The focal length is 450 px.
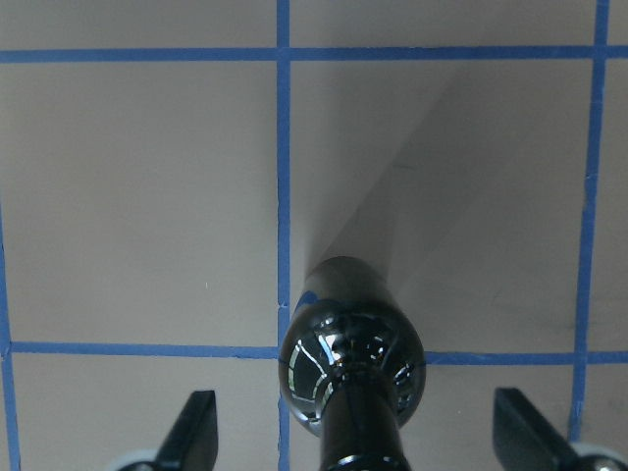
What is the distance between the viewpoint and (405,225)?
0.360 m

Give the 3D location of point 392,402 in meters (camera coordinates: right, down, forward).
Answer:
(0.030, 0.067, 0.182)

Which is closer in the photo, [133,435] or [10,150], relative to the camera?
[10,150]

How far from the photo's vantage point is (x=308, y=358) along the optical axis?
0.204 m

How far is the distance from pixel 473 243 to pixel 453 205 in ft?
0.113

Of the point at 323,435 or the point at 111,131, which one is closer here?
the point at 323,435

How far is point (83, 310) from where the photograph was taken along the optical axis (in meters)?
0.377

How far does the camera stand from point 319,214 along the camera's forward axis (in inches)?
14.24

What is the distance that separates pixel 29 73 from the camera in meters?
0.356

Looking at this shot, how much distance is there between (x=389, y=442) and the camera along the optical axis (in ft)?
0.456

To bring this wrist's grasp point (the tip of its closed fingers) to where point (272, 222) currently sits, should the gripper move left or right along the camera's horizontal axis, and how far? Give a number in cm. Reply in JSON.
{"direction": "left", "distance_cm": 4.9}

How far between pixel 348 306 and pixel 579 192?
0.243 m

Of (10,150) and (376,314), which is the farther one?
(10,150)

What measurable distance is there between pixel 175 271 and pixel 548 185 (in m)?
0.304

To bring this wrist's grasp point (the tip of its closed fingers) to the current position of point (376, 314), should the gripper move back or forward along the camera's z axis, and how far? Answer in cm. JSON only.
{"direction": "forward", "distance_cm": 5.5}

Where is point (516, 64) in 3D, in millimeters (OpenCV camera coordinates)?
(151, -129, 344)

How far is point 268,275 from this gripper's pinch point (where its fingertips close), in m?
0.216

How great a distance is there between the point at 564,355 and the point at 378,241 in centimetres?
17.9

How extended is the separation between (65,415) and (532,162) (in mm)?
439

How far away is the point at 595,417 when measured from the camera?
374 mm

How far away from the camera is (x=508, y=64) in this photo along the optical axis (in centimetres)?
34.4

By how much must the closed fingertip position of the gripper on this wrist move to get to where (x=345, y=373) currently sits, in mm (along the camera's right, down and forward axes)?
(0, -1, 29)

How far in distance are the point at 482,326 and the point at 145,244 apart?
0.281 meters

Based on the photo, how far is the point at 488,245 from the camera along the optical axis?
1.182 ft

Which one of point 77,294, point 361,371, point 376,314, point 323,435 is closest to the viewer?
point 323,435

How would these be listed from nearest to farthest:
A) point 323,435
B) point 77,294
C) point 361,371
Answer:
1. point 323,435
2. point 361,371
3. point 77,294

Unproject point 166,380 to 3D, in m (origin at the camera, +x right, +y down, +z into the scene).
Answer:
(-0.128, 0.123, 0.382)
